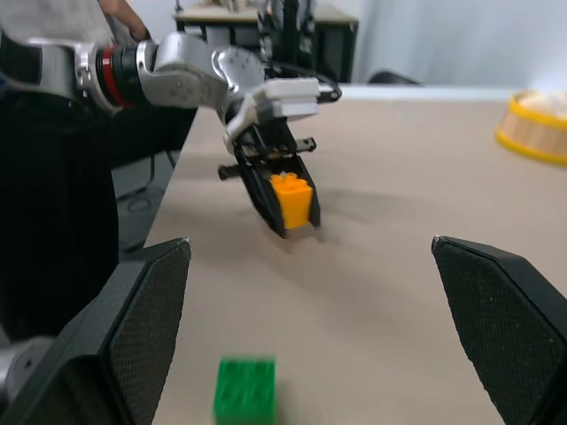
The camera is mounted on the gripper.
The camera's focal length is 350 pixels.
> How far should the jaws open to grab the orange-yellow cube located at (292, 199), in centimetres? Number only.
2.9
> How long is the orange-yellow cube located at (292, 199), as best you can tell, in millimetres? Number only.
49
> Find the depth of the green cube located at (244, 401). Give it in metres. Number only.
0.165
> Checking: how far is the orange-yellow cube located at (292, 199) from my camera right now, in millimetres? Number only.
296
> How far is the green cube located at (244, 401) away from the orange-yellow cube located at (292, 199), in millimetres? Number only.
167
